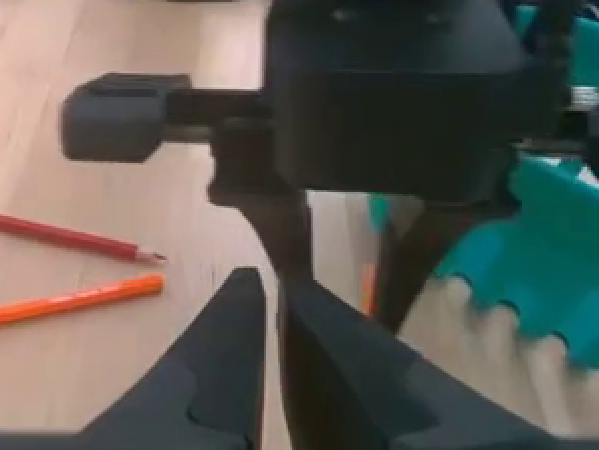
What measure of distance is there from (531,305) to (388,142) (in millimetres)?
218

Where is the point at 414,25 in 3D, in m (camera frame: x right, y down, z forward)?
(0.026, -0.046, 0.156)

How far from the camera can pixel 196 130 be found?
0.661 ft

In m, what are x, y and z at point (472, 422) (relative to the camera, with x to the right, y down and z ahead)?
(0.016, 0.018, 0.065)

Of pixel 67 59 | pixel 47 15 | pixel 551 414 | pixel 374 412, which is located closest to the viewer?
pixel 374 412

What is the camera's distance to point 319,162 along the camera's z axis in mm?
150

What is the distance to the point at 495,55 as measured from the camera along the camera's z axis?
0.14 meters

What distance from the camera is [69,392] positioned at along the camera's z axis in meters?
0.27

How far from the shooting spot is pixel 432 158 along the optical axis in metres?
0.15

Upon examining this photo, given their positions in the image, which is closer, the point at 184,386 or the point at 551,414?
the point at 184,386

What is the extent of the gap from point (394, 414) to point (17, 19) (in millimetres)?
482

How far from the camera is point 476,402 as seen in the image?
0.228ft

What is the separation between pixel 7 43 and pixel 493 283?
1.153ft

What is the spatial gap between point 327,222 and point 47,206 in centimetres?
15.6

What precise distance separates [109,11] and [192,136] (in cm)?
34.1

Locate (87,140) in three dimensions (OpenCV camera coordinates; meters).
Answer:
(-0.064, -0.026, 0.192)

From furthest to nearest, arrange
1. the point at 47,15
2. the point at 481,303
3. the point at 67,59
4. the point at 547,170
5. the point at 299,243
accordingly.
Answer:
the point at 47,15 → the point at 67,59 → the point at 481,303 → the point at 547,170 → the point at 299,243

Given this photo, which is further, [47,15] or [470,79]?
[47,15]

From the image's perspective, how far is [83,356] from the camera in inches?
11.14

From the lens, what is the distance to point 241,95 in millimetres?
205

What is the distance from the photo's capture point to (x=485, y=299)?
351 millimetres

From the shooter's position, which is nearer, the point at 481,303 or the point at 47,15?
the point at 481,303

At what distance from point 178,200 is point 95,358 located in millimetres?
110
